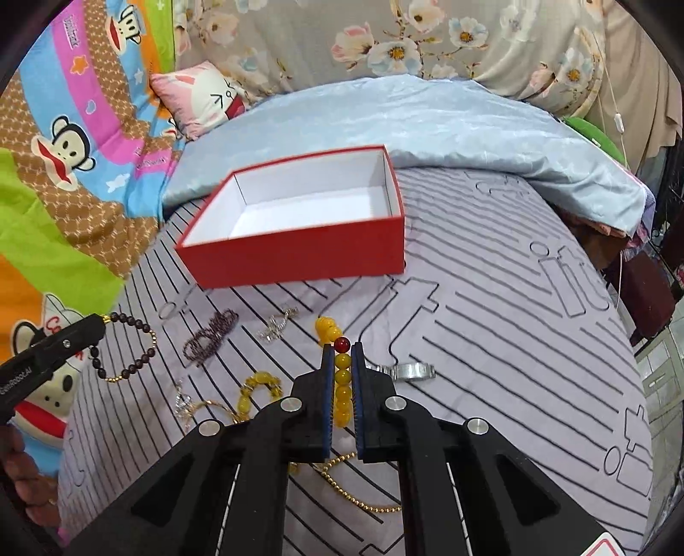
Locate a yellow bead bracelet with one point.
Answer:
(342, 377)

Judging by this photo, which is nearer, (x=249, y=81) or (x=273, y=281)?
(x=273, y=281)

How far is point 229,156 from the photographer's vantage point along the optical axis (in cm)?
48.5

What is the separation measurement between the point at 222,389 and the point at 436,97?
95.5 cm

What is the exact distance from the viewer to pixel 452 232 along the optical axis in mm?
278

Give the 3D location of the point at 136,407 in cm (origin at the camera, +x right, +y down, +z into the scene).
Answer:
(-21.4, 12.4, 19.0)

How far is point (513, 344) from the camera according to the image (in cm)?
18.3

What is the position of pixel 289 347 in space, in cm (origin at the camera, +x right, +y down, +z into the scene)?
(-4.6, 5.1, 21.9)

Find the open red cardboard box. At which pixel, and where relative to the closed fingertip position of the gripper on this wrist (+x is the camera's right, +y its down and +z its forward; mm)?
[299, 252], offset (-41, -68, 106)

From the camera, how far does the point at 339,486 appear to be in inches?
5.57

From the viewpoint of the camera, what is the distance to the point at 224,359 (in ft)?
0.718

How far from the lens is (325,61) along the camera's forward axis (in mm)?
797

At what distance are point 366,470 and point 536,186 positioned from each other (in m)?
0.513

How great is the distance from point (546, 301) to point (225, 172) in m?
0.524

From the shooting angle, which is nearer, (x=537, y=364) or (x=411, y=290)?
(x=537, y=364)

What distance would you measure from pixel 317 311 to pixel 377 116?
535 millimetres

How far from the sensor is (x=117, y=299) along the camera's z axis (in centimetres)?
29.9

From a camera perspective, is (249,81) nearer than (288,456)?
No

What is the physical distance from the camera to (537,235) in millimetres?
255
